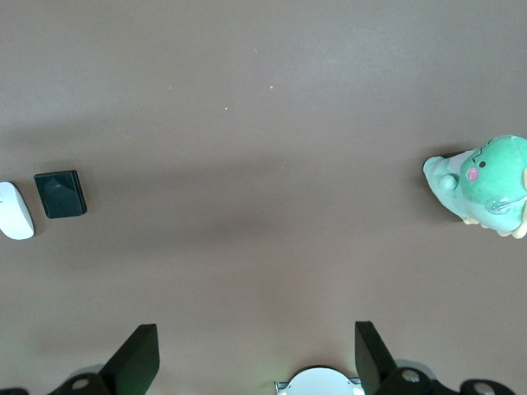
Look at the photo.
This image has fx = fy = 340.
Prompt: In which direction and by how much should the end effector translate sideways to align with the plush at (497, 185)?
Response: 28.3 cm right.

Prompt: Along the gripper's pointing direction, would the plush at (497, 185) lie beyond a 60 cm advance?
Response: no

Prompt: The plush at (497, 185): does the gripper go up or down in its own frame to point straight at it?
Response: Up.

